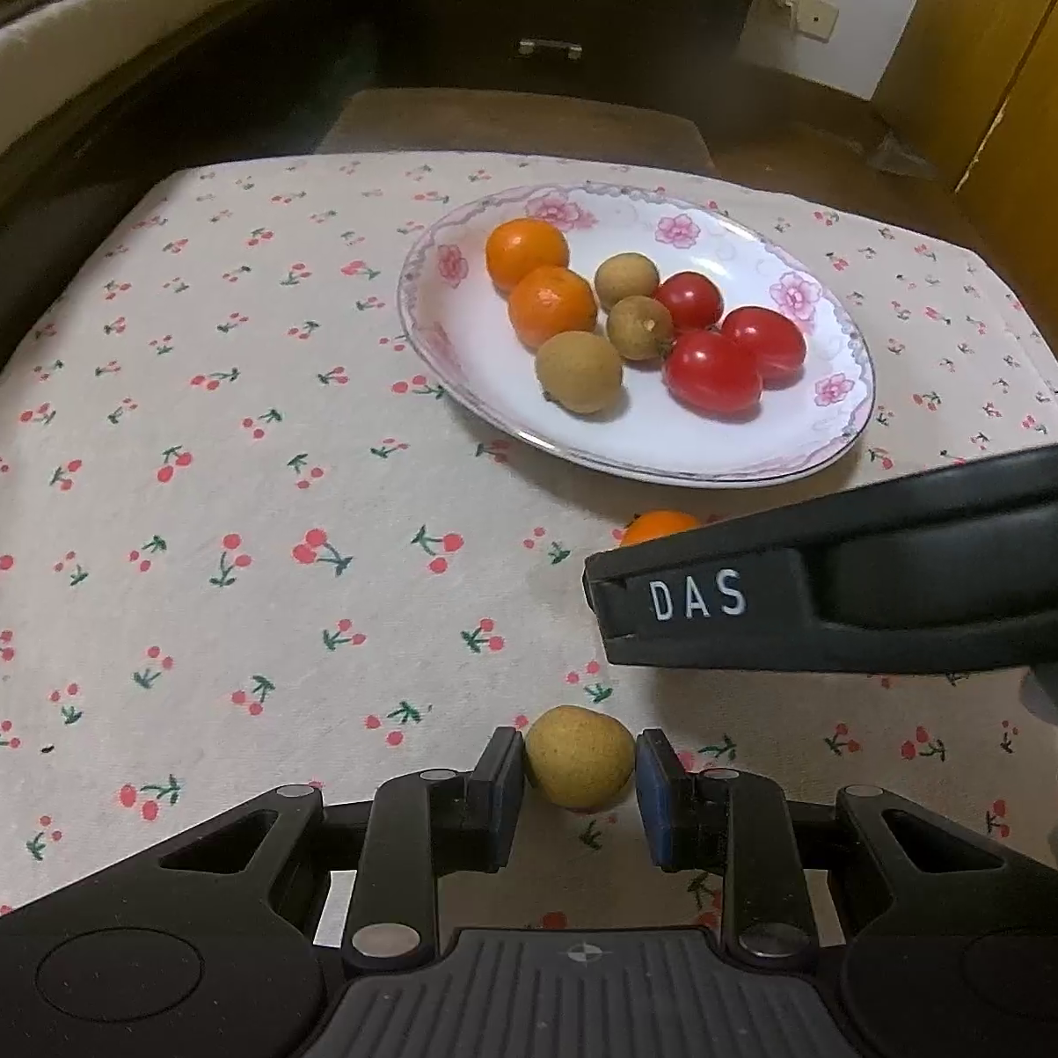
### Does the cherry-print cloth at (x=222, y=553) appear somewhere other than left of the photo's centre?
No

### After a pan to centre the cherry-print cloth at (x=222, y=553) that stops halfway, on which side of centre does the cherry-print cloth at (x=222, y=553) remain, left or right?
Left

